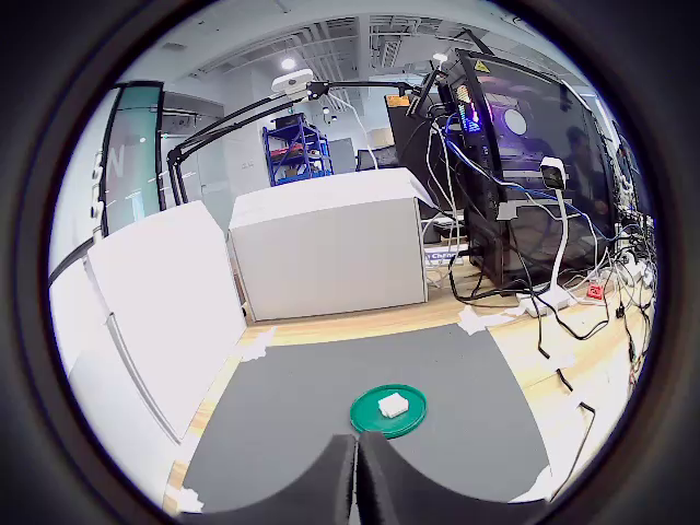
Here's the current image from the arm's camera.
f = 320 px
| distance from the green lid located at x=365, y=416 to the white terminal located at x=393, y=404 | 1.3 inches |
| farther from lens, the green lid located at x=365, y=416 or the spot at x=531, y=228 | The spot at x=531, y=228 |
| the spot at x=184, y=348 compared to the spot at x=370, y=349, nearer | The spot at x=184, y=348 |
